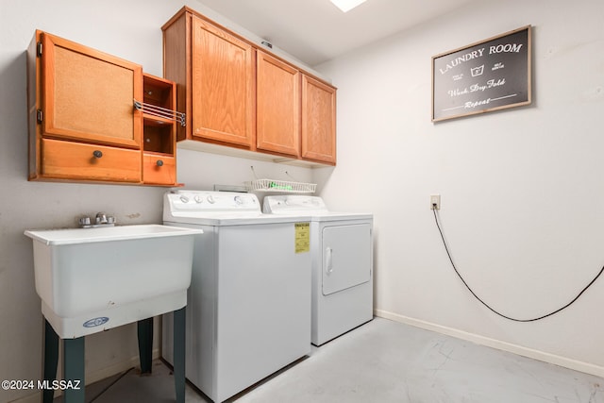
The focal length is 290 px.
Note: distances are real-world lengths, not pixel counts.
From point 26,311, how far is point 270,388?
1304 mm

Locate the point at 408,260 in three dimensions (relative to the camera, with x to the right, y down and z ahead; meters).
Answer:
(0.91, 0.50, 2.48)

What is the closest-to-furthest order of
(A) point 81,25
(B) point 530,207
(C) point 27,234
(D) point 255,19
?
(C) point 27,234 < (A) point 81,25 < (B) point 530,207 < (D) point 255,19

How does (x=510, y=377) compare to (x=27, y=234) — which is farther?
(x=510, y=377)

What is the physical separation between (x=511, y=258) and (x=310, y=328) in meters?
1.48

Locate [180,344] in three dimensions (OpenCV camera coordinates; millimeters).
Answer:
(-590, 698, 1401)

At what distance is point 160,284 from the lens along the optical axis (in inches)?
50.5

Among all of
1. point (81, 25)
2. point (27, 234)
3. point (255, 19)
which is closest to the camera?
point (27, 234)

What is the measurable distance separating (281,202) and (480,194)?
5.13ft

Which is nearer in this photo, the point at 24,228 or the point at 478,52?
the point at 24,228

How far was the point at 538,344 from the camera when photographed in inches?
74.2

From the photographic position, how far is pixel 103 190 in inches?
66.1

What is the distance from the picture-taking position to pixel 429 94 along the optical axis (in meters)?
2.36

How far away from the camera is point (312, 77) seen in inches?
106

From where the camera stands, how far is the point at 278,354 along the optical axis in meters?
1.72

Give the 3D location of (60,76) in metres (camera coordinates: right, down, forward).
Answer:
(-1.13, -0.58, 1.35)

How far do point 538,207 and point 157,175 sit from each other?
2429 mm

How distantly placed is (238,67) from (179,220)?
1143mm

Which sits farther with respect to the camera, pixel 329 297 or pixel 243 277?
pixel 329 297

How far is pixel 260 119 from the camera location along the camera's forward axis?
2.21 m

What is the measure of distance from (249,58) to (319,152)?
40.9 inches

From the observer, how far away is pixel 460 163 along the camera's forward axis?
7.28 ft

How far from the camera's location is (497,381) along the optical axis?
165 cm
